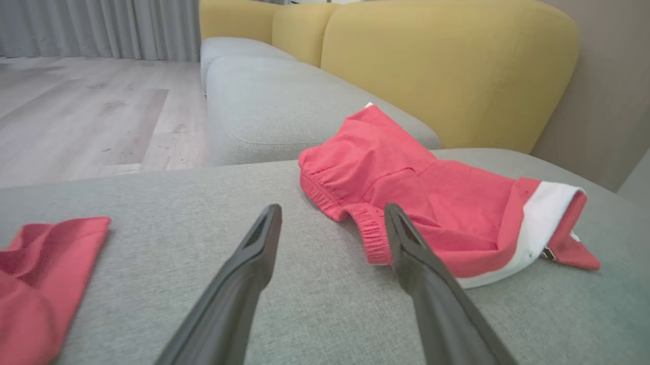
Input: Let me know the depth of the spot at (137, 352). Measure in millimetres.
Output: 129 mm.
Input: What distance is the spot at (224, 28) from the camera at? Measure in millimetres.
Output: 2309 mm.
Input: Find the difference in distance from the camera, the spot at (494, 111) versus the spot at (441, 202). Measure in millimetres.
Output: 383 mm.
Input: 100 mm: is the spot at (165, 194) farther than that from the camera?
Output: Yes.
Input: Less than 400 mm from the camera: is that where the spot at (202, 192) is?
Output: Yes.
Input: Where along the depth axis is the spot at (566, 86), counting from the camera? Measure in millimetres.
Output: 676 mm.
